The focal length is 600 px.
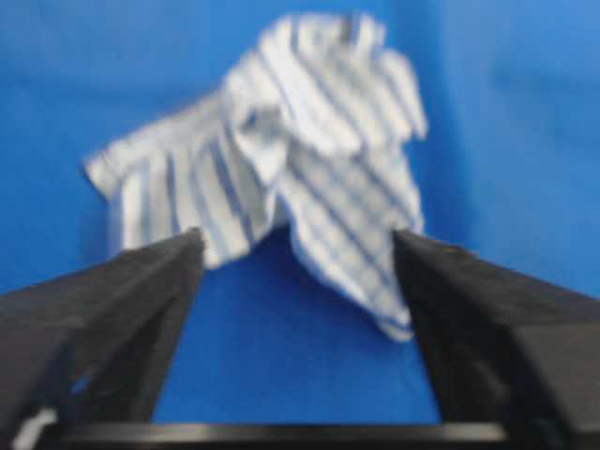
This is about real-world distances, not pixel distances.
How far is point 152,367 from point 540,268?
0.249m

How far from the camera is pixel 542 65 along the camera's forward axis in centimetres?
40.7

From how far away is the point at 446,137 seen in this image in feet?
1.219

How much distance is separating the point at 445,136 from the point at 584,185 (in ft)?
0.281

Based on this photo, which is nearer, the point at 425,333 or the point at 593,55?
the point at 425,333

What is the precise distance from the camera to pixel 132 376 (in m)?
0.130

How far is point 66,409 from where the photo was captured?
8.9 centimetres

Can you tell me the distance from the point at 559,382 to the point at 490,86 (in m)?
0.343

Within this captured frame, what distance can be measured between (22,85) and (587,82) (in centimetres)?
36.9

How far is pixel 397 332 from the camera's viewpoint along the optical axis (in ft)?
0.944

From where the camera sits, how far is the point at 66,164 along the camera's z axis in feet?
1.125

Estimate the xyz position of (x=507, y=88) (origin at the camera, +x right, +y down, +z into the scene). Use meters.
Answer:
(0.145, -0.088, 0.396)

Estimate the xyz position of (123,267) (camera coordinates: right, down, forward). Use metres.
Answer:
(-0.035, 0.010, 0.124)

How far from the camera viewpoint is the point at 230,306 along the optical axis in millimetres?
298

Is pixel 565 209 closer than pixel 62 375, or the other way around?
pixel 62 375

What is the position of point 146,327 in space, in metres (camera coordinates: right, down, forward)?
(-0.033, 0.025, 0.137)

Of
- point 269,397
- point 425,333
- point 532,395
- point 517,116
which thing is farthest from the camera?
point 517,116

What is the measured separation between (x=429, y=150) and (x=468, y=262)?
24.7cm

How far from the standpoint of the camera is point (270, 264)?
0.312 meters

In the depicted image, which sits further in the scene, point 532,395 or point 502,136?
point 502,136

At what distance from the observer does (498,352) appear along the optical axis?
9.7 centimetres

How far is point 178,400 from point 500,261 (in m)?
0.181

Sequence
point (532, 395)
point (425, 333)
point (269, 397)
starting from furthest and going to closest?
1. point (269, 397)
2. point (425, 333)
3. point (532, 395)
